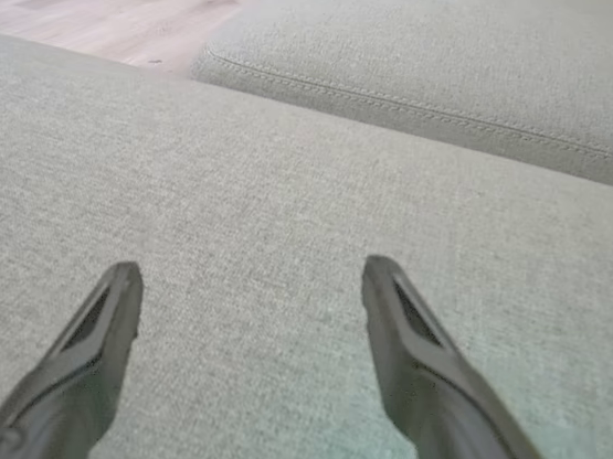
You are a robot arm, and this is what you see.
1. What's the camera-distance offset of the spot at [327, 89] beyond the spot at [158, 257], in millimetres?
300 mm
